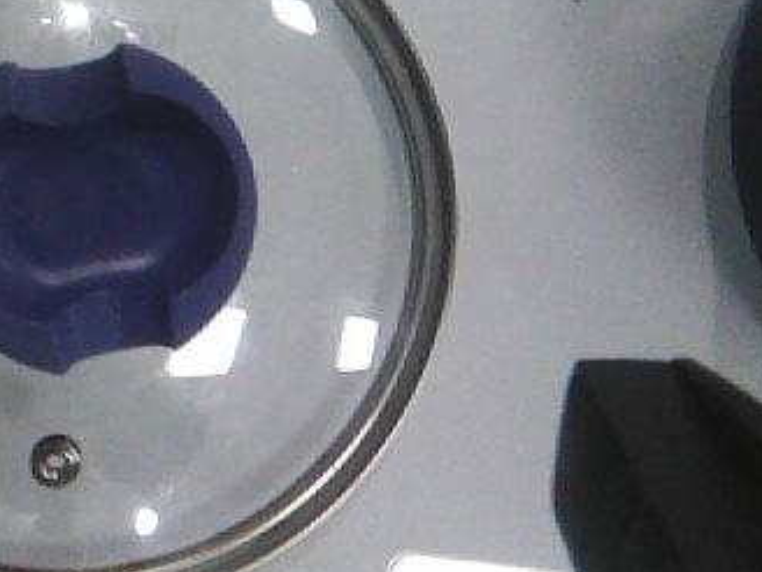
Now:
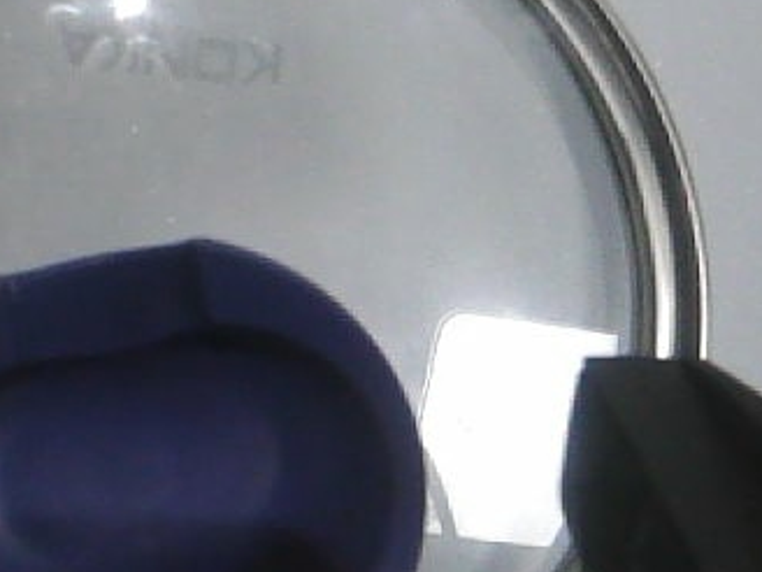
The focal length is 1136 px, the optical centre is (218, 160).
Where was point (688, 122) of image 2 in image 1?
[438, 74]
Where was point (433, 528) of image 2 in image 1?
[291, 356]
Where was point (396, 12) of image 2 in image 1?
[243, 4]
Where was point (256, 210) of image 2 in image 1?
hidden
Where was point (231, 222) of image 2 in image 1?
hidden
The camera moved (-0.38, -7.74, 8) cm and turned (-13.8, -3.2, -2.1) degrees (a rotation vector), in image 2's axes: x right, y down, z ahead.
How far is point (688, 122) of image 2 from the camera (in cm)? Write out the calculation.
Match in image 1: (438, 74)
Lens distortion: small
Without the rotation = (438, 74) rotated by (13.8, 3.2, 2.1) degrees = (526, -205)
Parallax in y = -205 - 122 = -327 px
Pixels from centre = -205 - 160 = -365 px
Depth = (focal length * move down - pixels from centre * move ahead) / parallax = (1136 * (-7.74) - (-365) * 8) / (-327) = (-8792.64 - (-2920)) / (-327) = -5872.64 / (-327) = 18.0 cm
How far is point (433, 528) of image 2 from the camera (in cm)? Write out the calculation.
Match in image 1: (291, 356)
Lens distortion: small
Without the rotation = (291, 356) rotated by (13.8, 3.2, 2.1) degrees = (352, 84)
Parallax in y = 84 - 528 = -444 px
Pixels from centre = 84 - 160 = -76 px
Depth = (focal length * move down - pixels from centre * move ahead) / parallax = (1136 * (-7.74) - (-76) * 8) / (-444) = (-8792.64 - (-608)) / (-444) = -8184.64 / (-444) = 18.4 cm
